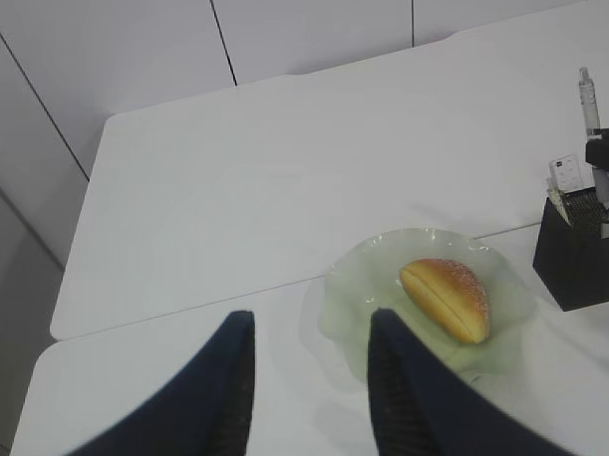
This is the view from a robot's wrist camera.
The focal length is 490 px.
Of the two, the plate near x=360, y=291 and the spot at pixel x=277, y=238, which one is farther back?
Probably the spot at pixel x=277, y=238.

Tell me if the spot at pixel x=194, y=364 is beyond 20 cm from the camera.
No

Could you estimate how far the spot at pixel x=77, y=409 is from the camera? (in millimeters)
560 mm.

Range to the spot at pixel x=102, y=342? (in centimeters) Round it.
Looks like 62 cm.

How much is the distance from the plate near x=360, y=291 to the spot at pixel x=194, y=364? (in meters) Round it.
0.50 m or so.

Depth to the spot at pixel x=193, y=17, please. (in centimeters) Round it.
Looks like 95 cm.

